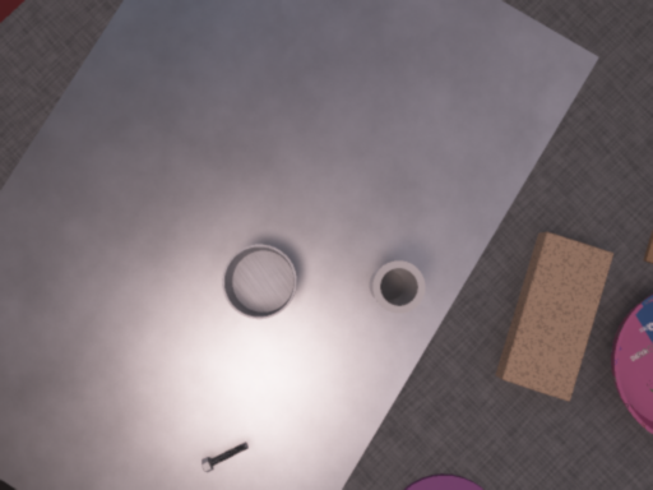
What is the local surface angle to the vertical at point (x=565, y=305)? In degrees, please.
Roughly 90 degrees

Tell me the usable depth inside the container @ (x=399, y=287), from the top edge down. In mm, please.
Roughly 54 mm

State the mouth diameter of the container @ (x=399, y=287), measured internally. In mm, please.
Roughly 25 mm

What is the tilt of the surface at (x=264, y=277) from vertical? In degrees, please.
Roughly 90 degrees

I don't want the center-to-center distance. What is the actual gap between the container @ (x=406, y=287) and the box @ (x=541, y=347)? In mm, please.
Roughly 81 mm

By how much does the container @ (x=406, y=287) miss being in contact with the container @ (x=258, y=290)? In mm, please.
Roughly 53 mm

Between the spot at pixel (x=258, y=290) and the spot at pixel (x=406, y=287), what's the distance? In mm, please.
Roughly 110 mm

